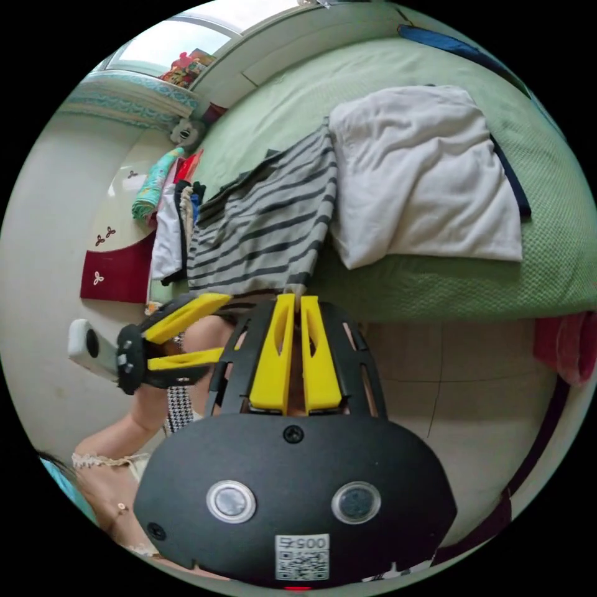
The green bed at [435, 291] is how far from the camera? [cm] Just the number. 18.7
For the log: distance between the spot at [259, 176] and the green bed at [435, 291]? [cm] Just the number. 42.1
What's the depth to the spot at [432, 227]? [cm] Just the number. 15.4
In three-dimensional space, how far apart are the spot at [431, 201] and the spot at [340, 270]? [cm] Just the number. 15.2
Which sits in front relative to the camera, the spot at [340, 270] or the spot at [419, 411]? spot at [340, 270]
